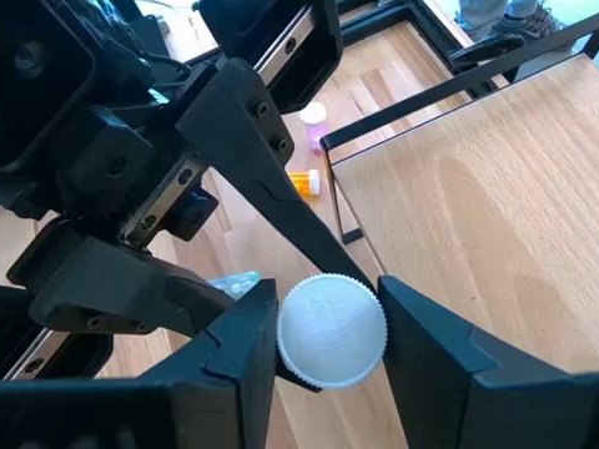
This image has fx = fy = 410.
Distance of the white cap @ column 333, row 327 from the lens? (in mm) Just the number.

94

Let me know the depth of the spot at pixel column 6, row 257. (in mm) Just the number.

471

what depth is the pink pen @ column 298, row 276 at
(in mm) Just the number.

can't see any pink pen

